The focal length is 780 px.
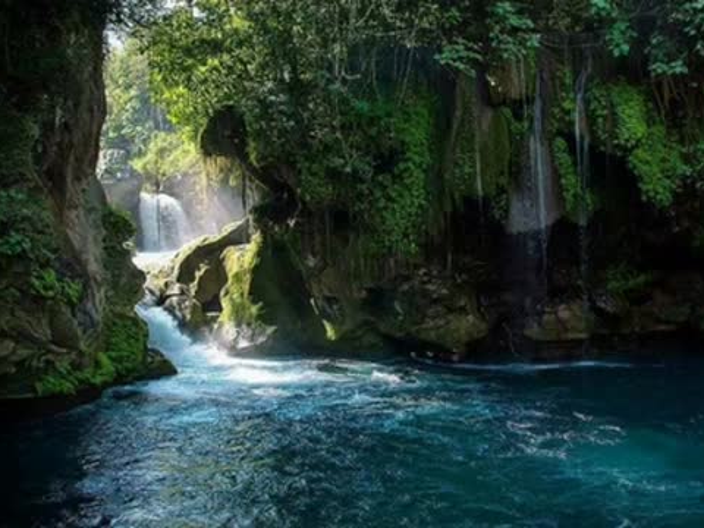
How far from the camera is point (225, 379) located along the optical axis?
43.3 feet

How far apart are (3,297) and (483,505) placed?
461cm

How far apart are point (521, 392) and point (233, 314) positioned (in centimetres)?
707

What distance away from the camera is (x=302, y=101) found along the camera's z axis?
13017 millimetres

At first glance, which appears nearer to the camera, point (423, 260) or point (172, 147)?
point (423, 260)

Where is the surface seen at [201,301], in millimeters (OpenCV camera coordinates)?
(-3500, 873, 18391)

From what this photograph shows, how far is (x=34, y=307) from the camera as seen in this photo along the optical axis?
7423 mm

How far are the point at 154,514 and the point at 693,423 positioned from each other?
6.39 meters

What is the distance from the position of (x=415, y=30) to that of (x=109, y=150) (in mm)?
28179

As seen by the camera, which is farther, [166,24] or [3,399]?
[166,24]

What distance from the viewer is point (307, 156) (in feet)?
43.6

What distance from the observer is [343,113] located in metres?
13.1

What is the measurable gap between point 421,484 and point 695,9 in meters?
8.90

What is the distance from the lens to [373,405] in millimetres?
10695

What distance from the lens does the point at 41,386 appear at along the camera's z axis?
26.1 feet

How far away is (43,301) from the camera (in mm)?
7490

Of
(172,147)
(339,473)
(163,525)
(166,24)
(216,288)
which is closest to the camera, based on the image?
(163,525)

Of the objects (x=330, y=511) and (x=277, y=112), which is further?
(x=277, y=112)

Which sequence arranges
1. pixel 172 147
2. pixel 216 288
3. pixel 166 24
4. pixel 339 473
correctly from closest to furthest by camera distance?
pixel 339 473
pixel 166 24
pixel 216 288
pixel 172 147

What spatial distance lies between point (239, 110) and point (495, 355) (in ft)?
20.8

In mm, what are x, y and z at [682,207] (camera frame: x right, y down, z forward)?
(5814, -994, 13397)

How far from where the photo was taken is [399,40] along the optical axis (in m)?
12.9

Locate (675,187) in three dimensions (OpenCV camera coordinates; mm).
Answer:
(5416, -1291, 12769)
